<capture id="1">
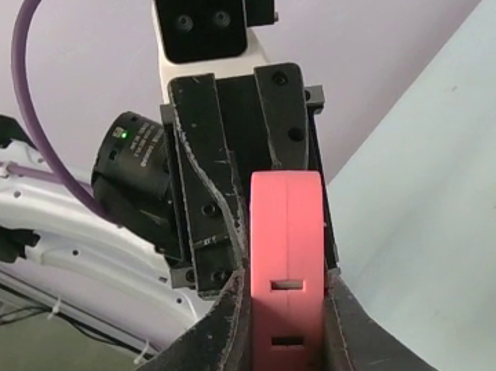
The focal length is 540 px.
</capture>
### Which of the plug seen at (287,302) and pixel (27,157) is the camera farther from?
Pixel (27,157) lies farther out.

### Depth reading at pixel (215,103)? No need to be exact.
24 cm from the camera.

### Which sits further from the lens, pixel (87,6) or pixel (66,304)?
My answer is pixel (66,304).

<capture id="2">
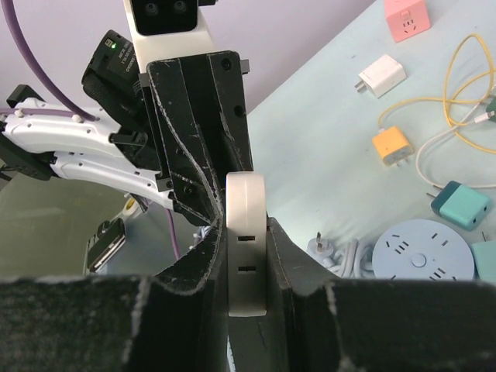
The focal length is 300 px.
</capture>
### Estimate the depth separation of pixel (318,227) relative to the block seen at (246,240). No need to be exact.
by 35 cm

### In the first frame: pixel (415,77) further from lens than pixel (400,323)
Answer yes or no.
yes

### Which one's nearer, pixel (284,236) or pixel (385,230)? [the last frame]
Pixel (284,236) is in front.

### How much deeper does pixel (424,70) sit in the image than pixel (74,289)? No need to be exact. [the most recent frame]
Looks like 45 cm.

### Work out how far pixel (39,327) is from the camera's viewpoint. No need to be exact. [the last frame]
Its depth is about 3 cm.

